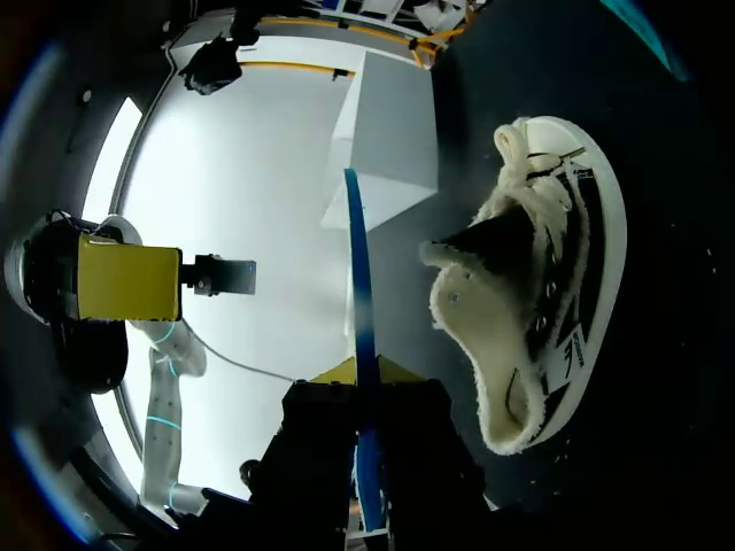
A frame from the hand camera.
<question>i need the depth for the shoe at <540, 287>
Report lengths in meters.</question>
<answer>Around 0.091 meters.</answer>
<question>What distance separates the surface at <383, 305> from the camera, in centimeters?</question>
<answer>The surface at <383, 305> sits about 54.3 centimeters away.</answer>
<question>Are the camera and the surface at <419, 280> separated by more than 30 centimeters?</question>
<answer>Yep</answer>
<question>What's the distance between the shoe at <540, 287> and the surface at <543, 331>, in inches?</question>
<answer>Just about 0.9 inches.</answer>
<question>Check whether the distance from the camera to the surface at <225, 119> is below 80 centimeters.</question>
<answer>Nope</answer>
